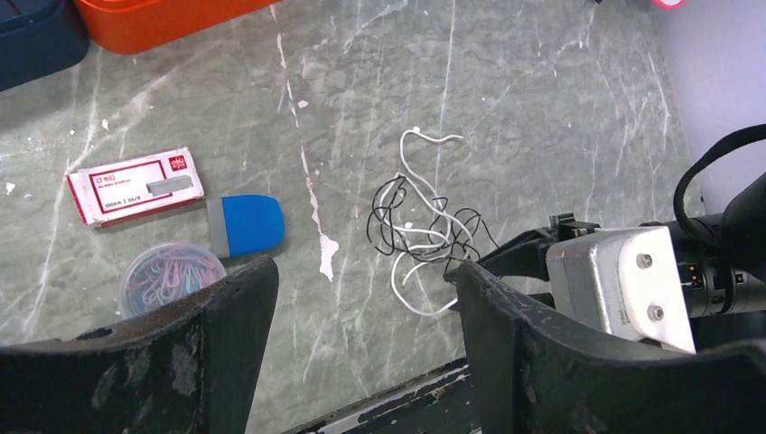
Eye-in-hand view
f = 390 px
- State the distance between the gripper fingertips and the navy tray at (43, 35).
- around 0.243 m
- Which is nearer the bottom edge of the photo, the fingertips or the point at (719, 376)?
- the point at (719, 376)
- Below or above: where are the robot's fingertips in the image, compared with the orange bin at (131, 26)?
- below
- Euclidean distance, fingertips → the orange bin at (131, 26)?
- around 0.240 m
